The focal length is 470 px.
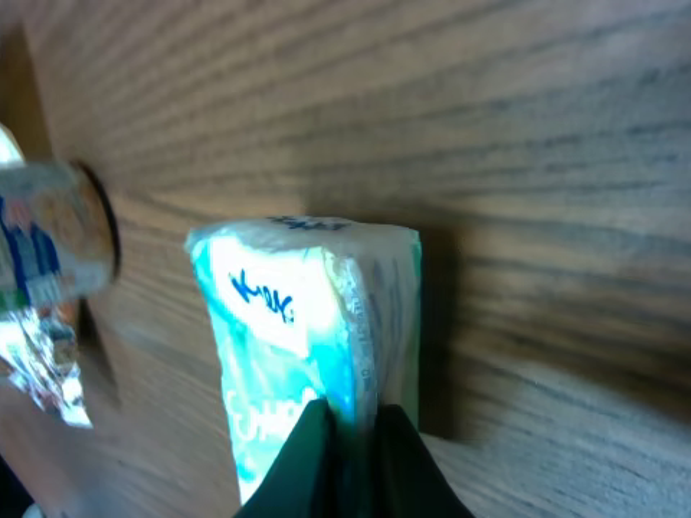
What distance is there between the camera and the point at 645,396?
0.276ft

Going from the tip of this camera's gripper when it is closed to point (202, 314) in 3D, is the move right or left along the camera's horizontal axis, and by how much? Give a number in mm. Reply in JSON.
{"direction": "left", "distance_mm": 62}

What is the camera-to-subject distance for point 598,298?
3.37 inches

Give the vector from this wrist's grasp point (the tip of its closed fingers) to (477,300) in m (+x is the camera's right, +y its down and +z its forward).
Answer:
(0.025, -0.025, 0.009)

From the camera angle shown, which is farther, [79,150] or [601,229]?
[79,150]

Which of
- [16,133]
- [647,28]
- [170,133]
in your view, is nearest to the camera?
[647,28]

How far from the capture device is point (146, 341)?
0.782ft

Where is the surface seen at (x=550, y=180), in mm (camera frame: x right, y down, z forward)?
(39, -15, 86)

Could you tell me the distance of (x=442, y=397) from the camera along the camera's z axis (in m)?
0.118

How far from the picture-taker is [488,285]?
101 mm

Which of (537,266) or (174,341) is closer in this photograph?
(537,266)

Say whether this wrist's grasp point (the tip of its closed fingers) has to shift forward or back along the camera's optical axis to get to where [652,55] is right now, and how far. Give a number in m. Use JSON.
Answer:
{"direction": "back", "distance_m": 0.024}

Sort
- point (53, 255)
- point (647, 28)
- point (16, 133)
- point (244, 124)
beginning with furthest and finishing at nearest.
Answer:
point (16, 133)
point (53, 255)
point (244, 124)
point (647, 28)

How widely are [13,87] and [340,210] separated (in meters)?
0.250

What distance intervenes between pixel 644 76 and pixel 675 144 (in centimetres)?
1.2

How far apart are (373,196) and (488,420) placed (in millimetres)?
61

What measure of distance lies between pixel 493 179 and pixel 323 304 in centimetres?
4.3

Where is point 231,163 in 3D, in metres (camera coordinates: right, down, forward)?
(-0.036, -0.031, 0.152)

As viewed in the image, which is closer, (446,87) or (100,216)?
(446,87)

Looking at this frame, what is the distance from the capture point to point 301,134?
0.127m

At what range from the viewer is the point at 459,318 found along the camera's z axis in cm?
10.8

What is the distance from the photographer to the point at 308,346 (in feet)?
0.285

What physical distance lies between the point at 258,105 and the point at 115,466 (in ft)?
1.015

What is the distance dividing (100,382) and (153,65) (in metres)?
0.222

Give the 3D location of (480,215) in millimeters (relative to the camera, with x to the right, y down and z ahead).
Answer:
(29, -9, 98)

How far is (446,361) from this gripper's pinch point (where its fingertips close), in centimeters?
2.9

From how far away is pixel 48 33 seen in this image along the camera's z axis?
22.1cm
